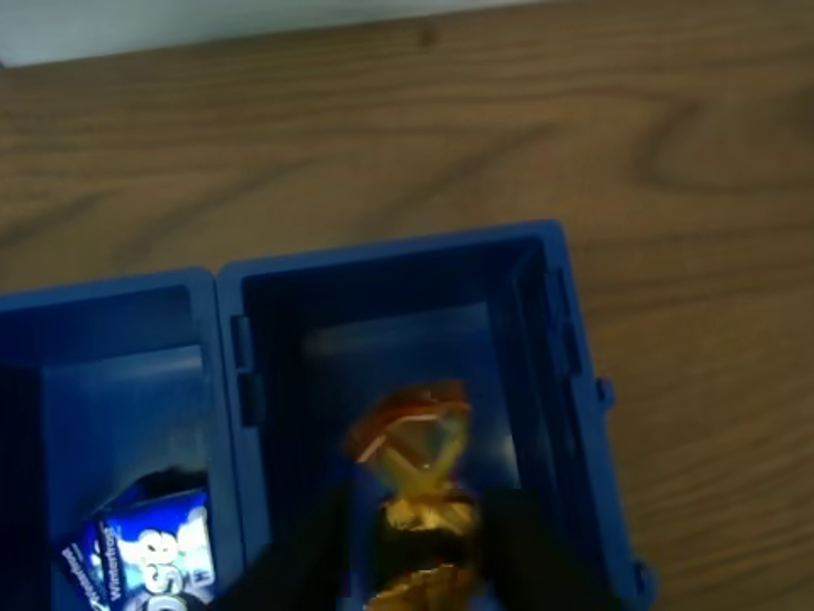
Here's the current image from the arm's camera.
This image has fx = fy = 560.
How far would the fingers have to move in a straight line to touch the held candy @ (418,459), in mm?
14mm.
